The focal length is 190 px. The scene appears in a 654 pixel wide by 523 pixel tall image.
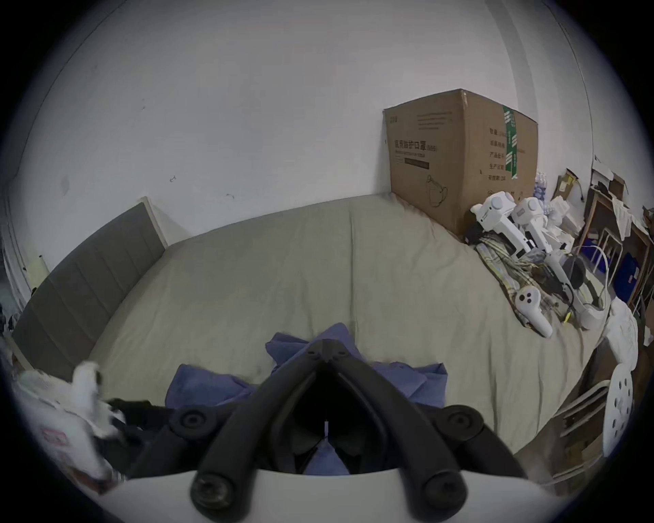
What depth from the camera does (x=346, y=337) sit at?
32.8 centimetres

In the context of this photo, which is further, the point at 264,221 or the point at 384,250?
the point at 264,221

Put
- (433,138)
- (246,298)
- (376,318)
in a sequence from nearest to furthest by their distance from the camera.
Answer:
(376,318)
(246,298)
(433,138)

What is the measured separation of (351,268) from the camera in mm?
514

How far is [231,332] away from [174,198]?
1032 millimetres

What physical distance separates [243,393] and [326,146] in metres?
1.067

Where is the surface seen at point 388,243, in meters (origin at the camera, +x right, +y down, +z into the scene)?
(0.196, -0.059, 0.590)

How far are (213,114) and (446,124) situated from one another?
107.5 cm

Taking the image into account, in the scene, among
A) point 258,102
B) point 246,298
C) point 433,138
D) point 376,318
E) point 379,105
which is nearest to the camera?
point 376,318

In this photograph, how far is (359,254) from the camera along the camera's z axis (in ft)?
1.836

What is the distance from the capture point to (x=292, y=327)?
38.1cm

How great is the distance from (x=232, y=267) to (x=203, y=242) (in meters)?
0.436

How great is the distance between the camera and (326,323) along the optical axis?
376 mm

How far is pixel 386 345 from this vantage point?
313 mm

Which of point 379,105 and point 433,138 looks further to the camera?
point 379,105

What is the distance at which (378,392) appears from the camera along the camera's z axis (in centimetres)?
6.1

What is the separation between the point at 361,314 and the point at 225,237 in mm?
800

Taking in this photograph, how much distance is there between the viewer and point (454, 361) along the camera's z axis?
0.254 metres

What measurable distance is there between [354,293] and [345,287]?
0.030 meters

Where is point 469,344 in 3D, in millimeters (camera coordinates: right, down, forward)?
(262, 152, 269)

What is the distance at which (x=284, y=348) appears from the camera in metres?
0.320

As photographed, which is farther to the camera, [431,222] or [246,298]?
[431,222]

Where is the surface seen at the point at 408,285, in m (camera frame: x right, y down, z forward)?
(0.191, 0.056, 0.426)
